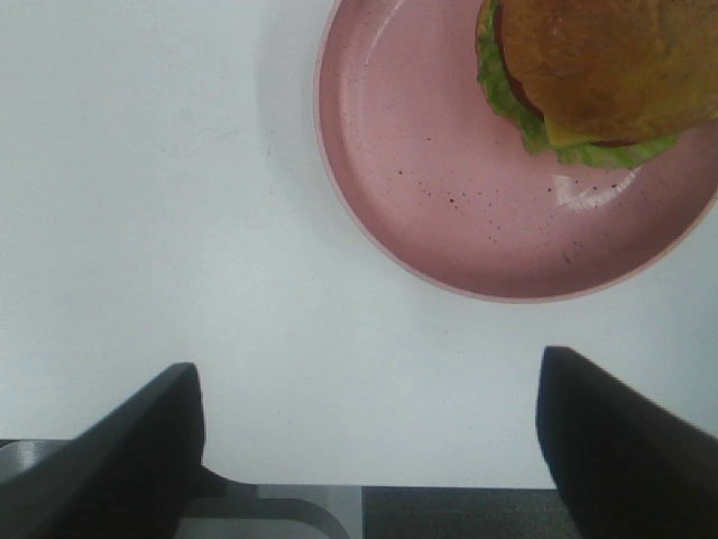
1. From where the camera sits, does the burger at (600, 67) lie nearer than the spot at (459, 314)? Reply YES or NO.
YES.
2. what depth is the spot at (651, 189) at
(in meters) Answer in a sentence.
In camera coordinates, the spot at (651, 189) has a depth of 0.297 meters.
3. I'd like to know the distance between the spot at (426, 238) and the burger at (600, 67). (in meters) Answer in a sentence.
The Euclidean distance from the spot at (426, 238) to the burger at (600, 67) measures 0.125 meters.
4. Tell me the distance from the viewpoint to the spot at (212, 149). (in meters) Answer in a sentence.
The distance from the camera to the spot at (212, 149) is 0.316 meters.
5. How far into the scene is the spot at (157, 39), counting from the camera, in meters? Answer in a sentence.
The distance between the lens and the spot at (157, 39) is 0.314 meters.
